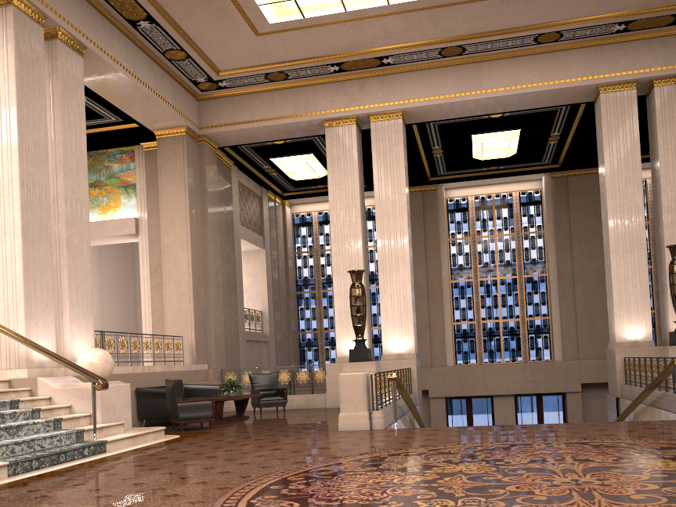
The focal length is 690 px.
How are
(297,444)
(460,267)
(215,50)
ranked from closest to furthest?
(297,444) < (215,50) < (460,267)

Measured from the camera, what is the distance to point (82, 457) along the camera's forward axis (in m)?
7.71

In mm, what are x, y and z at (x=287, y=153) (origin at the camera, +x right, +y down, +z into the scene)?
(-1336, -2573, 18572)

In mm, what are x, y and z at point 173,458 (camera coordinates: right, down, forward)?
(-1792, 2223, 7284)

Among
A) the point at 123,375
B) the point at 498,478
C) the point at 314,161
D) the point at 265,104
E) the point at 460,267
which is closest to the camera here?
the point at 498,478

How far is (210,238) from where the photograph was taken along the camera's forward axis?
16.1 metres

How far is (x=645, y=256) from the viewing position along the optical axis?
1402 cm

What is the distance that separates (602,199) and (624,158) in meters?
0.91

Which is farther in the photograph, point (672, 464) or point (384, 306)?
point (384, 306)

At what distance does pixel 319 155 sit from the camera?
61.8 ft

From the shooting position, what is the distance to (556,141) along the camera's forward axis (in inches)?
739

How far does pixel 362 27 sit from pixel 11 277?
7987mm

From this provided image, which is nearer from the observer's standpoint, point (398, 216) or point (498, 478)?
point (498, 478)

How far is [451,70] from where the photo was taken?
1524 centimetres

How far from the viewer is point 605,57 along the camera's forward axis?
1461cm

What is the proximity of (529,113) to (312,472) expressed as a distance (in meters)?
12.7

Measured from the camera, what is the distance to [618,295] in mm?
14018

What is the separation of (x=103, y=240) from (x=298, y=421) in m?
8.00

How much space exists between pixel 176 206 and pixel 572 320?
39.6 ft

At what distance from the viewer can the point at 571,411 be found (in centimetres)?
1986

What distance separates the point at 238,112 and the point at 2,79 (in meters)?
6.60

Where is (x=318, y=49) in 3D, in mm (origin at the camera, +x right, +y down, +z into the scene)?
(-398, -4079, 14625)

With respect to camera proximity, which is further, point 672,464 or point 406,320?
point 406,320
